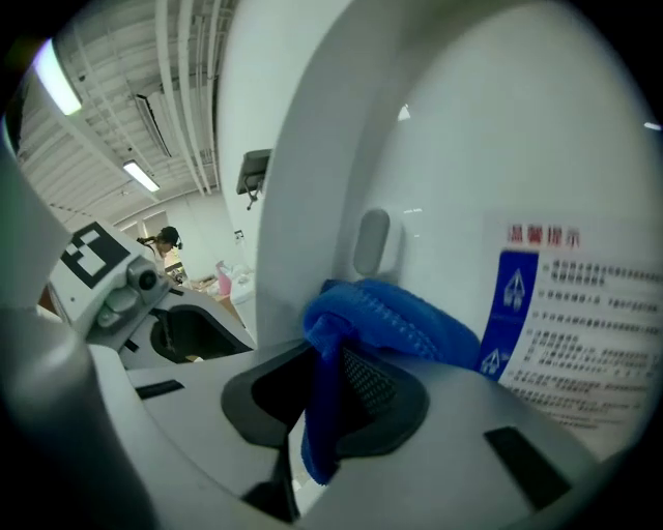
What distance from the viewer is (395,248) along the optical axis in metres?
0.091

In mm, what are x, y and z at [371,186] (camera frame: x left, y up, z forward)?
(-26, 51, 95)

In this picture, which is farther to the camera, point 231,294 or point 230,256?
point 230,256

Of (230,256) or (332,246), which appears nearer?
(332,246)

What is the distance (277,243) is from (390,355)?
0.095 metres

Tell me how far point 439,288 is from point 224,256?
15.322 ft

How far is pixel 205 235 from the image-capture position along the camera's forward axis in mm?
3434

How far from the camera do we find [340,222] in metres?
0.110

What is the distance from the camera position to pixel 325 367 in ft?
0.306

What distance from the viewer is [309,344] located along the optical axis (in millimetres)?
95

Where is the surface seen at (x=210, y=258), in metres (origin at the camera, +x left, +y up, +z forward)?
(3.182, 0.186, 3.551)

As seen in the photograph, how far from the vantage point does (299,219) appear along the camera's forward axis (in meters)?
0.098

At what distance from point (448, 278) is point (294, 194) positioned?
99 millimetres

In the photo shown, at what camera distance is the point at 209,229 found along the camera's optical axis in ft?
11.380

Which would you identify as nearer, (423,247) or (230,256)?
(423,247)

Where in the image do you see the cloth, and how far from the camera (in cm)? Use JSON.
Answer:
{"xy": [388, 320], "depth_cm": 8.6}

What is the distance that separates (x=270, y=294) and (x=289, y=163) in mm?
86

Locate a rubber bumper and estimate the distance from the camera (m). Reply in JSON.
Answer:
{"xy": [370, 240], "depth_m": 0.097}

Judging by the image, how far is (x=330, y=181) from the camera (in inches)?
3.72

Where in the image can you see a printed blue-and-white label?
[559,311]
